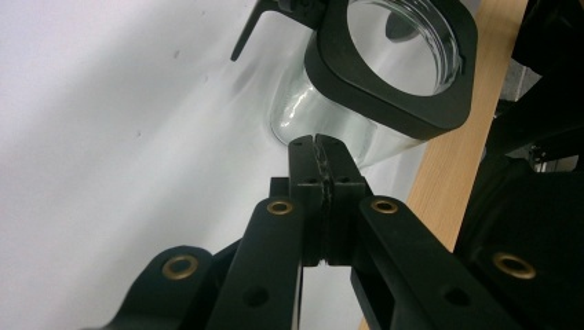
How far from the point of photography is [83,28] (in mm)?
164

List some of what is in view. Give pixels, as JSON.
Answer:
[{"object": "glass wall", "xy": [299, 110]}]

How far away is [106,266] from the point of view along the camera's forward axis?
13.8 cm

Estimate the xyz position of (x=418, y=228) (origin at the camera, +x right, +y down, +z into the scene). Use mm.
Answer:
(28, 14, 67)

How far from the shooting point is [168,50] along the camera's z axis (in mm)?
177

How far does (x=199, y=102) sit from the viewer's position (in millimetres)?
175

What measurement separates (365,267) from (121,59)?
168mm

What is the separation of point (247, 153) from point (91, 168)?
0.08m

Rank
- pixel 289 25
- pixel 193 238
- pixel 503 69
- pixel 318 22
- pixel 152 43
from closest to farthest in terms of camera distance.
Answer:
pixel 318 22 → pixel 193 238 → pixel 152 43 → pixel 289 25 → pixel 503 69

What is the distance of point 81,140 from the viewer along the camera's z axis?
149 millimetres

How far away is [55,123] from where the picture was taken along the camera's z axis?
14.7 cm

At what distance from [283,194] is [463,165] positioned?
0.22 meters

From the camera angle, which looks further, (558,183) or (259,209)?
(558,183)

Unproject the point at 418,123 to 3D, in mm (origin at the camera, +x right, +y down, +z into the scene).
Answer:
(49, -16, 115)

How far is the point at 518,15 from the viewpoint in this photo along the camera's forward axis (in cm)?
34.6

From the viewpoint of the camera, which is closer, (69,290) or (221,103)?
(69,290)

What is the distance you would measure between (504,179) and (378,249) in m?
0.31

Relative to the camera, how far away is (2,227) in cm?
12.9
